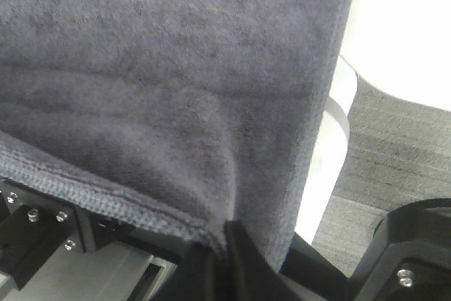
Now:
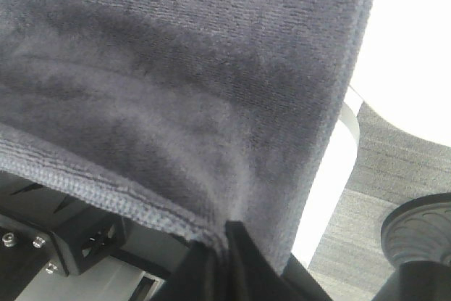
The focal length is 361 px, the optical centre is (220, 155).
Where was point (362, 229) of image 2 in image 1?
[354, 237]
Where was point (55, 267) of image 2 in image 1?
[73, 244]
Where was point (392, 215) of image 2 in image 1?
[382, 221]
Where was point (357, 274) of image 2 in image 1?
hidden
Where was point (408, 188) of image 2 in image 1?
[397, 195]
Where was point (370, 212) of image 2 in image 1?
[362, 220]
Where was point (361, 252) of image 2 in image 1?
[354, 260]
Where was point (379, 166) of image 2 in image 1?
[369, 174]
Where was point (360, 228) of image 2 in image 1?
[353, 236]
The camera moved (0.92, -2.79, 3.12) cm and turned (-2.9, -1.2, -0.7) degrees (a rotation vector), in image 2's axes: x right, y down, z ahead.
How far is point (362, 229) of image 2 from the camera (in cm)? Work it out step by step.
Match in image 1: (354, 237)
Lens distortion: small
Corrected for the turn = (354, 237) rotated by (2.9, 1.2, 0.7) degrees = (360, 220)
Disparity in y = 220 - 229 = -9 px, too small to triangulate
Depth by eye: about 136.4 cm
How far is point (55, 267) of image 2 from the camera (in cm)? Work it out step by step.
Match in image 1: (73, 244)
Lens distortion: small
Corrected for the turn = (73, 244) rotated by (2.9, 1.2, 0.7) degrees = (82, 222)
Disparity in y = 222 - 267 = -45 px
Pixels from centre = 222 - 155 = 67 px
Depth = (focal length * move down - pixels from centre * move ahead) / disparity = (361 * (-2.79) - 67 * 3.12) / (-45) = (-1007.19 - 209.04) / (-45) = -1216.23 / (-45) = 27.0 cm
